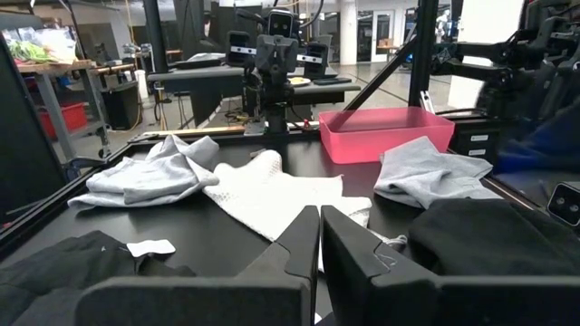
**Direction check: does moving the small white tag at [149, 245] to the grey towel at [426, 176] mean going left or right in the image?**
right

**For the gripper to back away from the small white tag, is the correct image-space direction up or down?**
up

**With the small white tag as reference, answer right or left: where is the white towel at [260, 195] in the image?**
right

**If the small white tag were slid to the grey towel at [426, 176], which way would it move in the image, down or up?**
up

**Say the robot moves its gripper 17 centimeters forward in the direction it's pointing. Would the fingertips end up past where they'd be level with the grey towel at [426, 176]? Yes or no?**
no

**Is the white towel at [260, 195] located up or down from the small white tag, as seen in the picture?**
up

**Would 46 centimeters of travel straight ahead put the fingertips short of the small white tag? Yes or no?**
no

